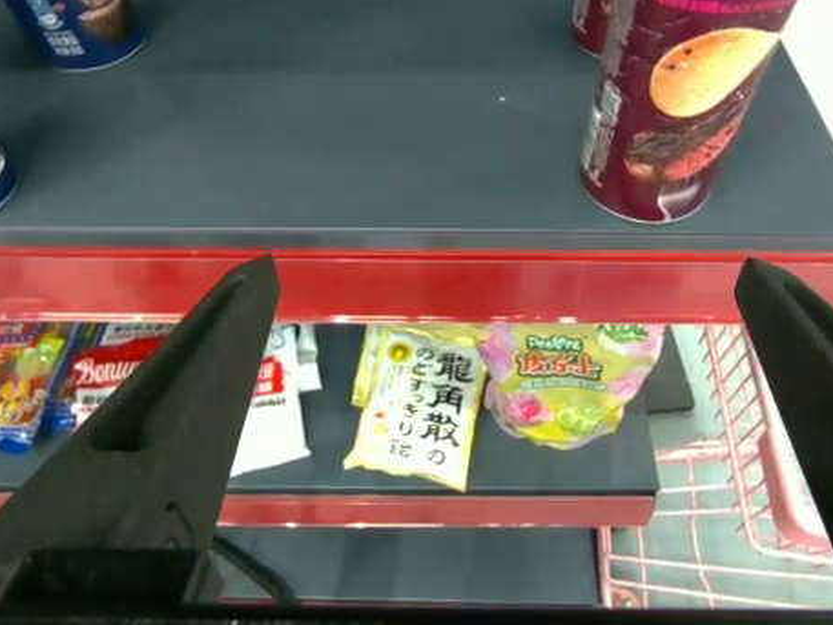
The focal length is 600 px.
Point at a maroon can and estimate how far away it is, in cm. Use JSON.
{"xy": [680, 99], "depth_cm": 23.1}
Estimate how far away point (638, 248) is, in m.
0.28
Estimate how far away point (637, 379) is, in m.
0.57
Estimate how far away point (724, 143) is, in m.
0.25
